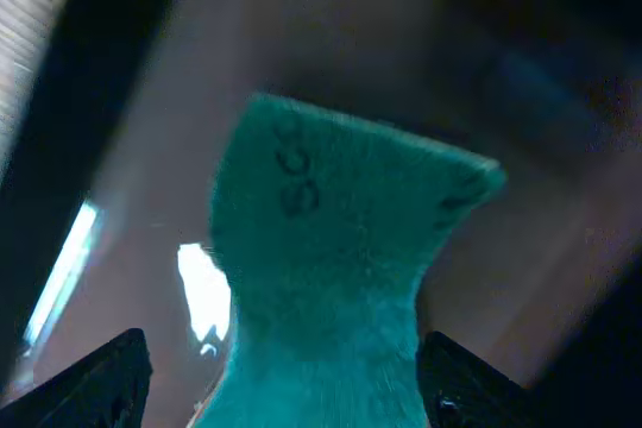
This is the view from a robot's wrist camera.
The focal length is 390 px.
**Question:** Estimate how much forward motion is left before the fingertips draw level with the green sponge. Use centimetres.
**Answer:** 2

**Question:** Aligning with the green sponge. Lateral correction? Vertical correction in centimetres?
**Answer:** right by 2, up by 3

